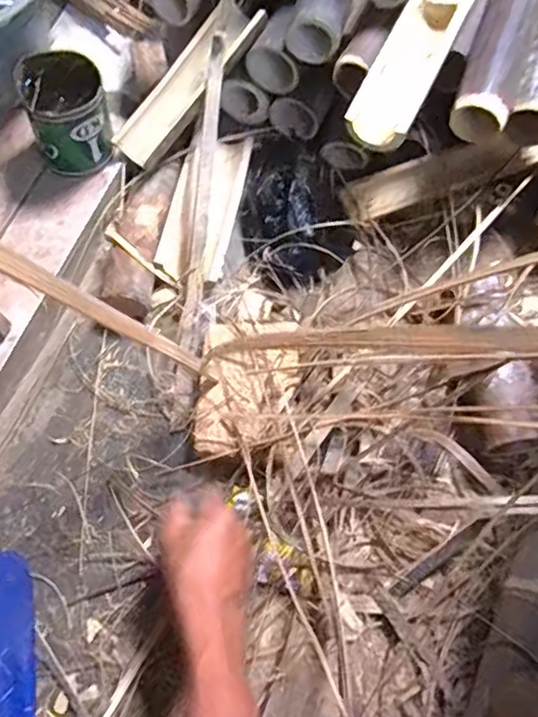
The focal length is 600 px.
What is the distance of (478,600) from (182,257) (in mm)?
515

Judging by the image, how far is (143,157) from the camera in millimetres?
758

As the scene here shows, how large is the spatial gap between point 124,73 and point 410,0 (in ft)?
1.263

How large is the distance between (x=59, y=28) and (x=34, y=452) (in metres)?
0.606

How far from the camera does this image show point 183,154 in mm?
781

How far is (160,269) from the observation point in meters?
0.738

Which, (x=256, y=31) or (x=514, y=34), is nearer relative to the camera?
(x=514, y=34)

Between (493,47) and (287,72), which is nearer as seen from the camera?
(493,47)

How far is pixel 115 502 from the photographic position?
669mm

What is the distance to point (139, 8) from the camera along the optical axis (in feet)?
2.734

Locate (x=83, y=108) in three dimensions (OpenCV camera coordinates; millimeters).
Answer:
(-214, -286, 672)

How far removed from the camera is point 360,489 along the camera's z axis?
666mm

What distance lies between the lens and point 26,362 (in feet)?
2.330

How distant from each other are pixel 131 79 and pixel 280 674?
753 millimetres

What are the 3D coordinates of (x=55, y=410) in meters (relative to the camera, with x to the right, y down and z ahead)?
(-0.257, 0.063, 0.710)

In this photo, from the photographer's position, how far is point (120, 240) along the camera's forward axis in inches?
29.26

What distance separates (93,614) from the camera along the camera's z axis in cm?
63.3

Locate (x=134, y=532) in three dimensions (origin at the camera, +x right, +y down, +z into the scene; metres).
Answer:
(-0.149, 0.191, 0.653)

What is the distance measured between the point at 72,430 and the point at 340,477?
0.316m

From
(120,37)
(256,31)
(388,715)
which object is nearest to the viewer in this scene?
(388,715)

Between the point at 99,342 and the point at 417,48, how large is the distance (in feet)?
1.671

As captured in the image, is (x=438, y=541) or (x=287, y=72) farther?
(x=287, y=72)

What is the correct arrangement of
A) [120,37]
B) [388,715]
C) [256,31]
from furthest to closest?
[120,37] → [256,31] → [388,715]
